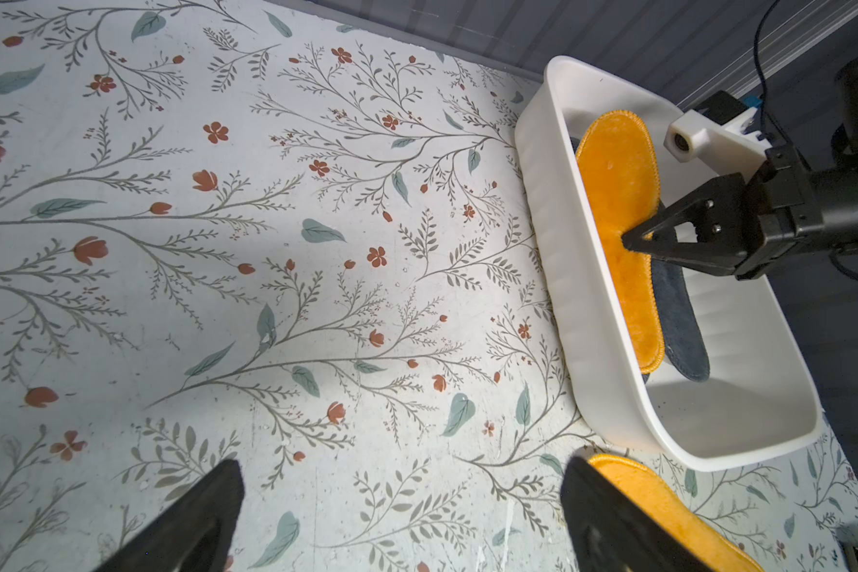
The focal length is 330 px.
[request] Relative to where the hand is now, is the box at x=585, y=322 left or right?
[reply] right
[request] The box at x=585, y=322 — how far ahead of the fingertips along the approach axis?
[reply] about 0.158 m
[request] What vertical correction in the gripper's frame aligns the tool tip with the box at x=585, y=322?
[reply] 0.050 m down
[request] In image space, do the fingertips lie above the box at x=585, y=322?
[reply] no
